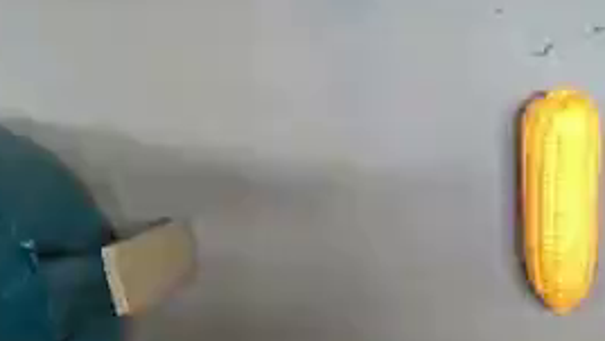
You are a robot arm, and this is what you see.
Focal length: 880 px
**Question:** Taking max over x of the image's centre point and the corn, which would be picked, the centre or the object?
**Answer:** The object.

**Question:** In a mirrored copy of this image, which would be further left, the corn or the tan handle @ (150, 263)?
**Answer:** The corn.

**Question:** Which way should the camera turn, left or right, for the tan handle to leave the frame before whatever is at the centre of the current view does?
**Answer:** Right.

**Question:** If a level laser beam moves upward across the image from its bottom, which of the corn or the tan handle does it cross first?
**Answer:** The tan handle.

